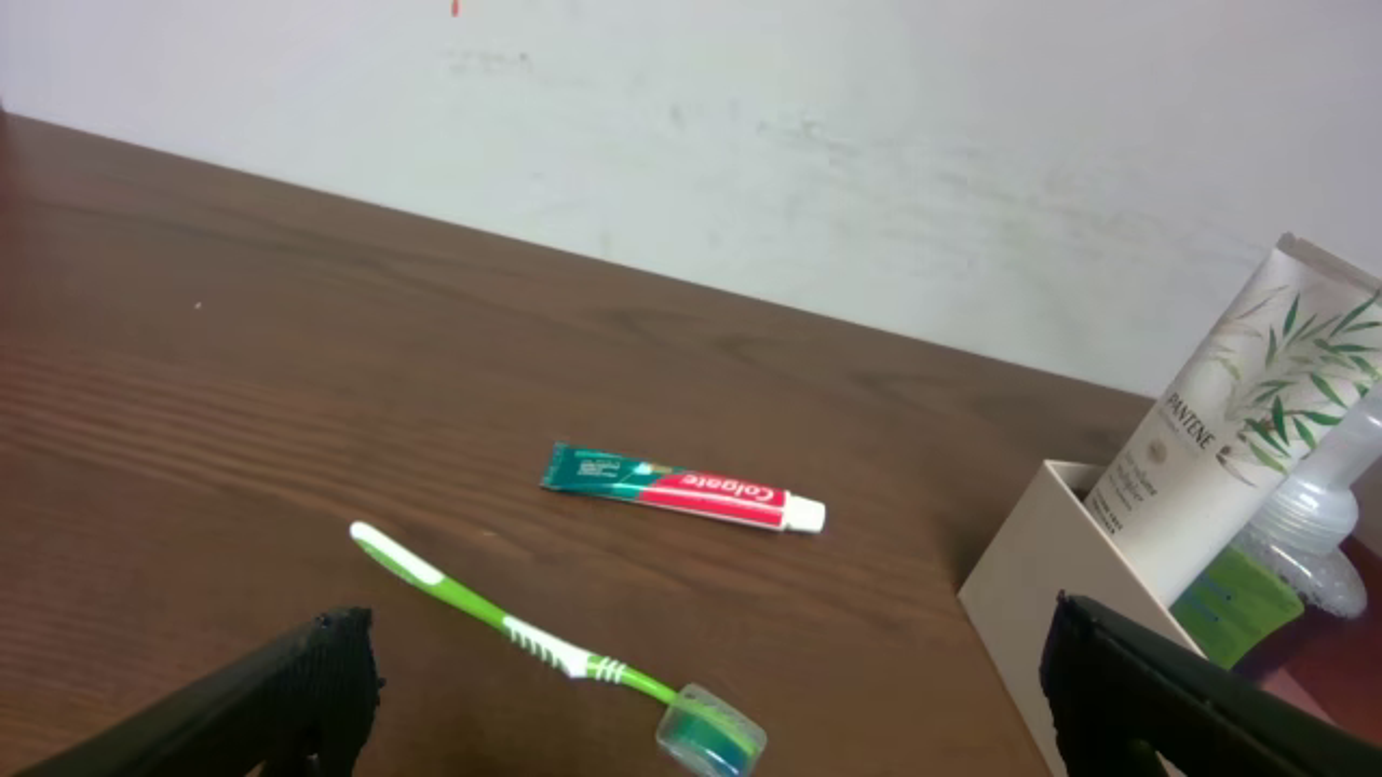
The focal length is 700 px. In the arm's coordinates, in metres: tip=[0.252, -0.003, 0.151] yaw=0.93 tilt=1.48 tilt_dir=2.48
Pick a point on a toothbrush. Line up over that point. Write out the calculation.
Toothbrush: pixel (713, 737)
Spot straight below the gripper: below the picture
Gap right in the picture ≈ 0.050 m
Gap up in the picture ≈ 0.086 m
Picture right, in the arm's axes = (cos(yaw), sin(yaw)) = (cos(0.93), sin(0.93)) = (0.598, 0.802)
Picture up, in the arm's axes = (-sin(yaw), cos(yaw)) = (-0.802, 0.598)
Move = gap right * picture right + gap up * picture up = 0.050 * (0.598, 0.802) + 0.086 * (-0.802, 0.598) = (-0.039, 0.092) m
Goal = tip + move = (0.252, -0.003) + (-0.039, 0.092) = (0.213, 0.089) m
Distance to move = sqrt((-0.039)^2 + 0.092^2) = 0.100 m
Lined up to begin with (within 0.02 m)? 0.100 >= 0.02, so no
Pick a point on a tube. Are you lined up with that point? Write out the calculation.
Tube: pixel (1279, 374)
Spot straight below the gripper: below the picture
Gap right in the picture ≈ 0.204 m
Gap up in the picture ≈ 0.142 m
Picture right, in the arm's axes = (cos(yaw), sin(yaw)) = (cos(0.93), sin(0.93)) = (0.598, 0.802)
Picture up, in the arm's axes = (-sin(yaw), cos(yaw)) = (-0.802, 0.598)
Move = gap right * picture right + gap up * picture up = 0.204 * (0.598, 0.802) + 0.142 * (-0.802, 0.598) = (0.008, 0.249) m
Goal = tip + move = (0.252, -0.003) + (0.008, 0.249) = (0.260, 0.246) m
Distance to move = sqrt(0.008^2 + 0.249^2) = 0.249 m
Lined up (within 0.02 m)? 0.249 >= 0.02, so no
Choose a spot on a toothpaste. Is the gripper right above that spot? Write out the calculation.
Toothpaste: pixel (597, 473)
Spot straight below the gripper: below the picture
Gap right in the picture ≈ -0.009 m
Gap up in the picture ≈ 0.223 m
Picture right, in the arm's axes = (cos(yaw), sin(yaw)) = (cos(0.93), sin(0.93)) = (0.598, 0.802)
Picture up, in the arm's axes = (-sin(yaw), cos(yaw)) = (-0.802, 0.598)
Move = gap right * picture right + gap up * picture up = -0.009 * (0.598, 0.802) + 0.223 * (-0.802, 0.598) = (-0.184, 0.126) m
Goal = tip + move = (0.252, -0.003) + (-0.184, 0.126) = (0.068, 0.123) m
Distance to move = sqrt((-0.184)^2 + 0.126^2) = 0.223 m
Lined up (within 0.02 m)? 0.223 >= 0.02, so no
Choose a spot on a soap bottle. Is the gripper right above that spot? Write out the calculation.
Soap bottle: pixel (1279, 592)
Spot straight below the gripper: below the picture
Gap right in the picture ≈ 0.241 m
Gap up in the picture ≈ 0.117 m
Picture right, in the arm's axes = (cos(yaw), sin(yaw)) = (cos(0.93), sin(0.93)) = (0.598, 0.802)
Picture up, in the arm's axes = (-sin(yaw), cos(yaw)) = (-0.802, 0.598)
Move = gap right * picture right + gap up * picture up = 0.241 * (0.598, 0.802) + 0.117 * (-0.802, 0.598) = (0.050, 0.263) m
Goal = tip + move = (0.252, -0.003) + (0.050, 0.263) = (0.302, 0.260) m
Distance to move = sqrt(0.050^2 + 0.263^2) = 0.268 m
Lined up (within 0.02 m)? 0.268 >= 0.02, so no
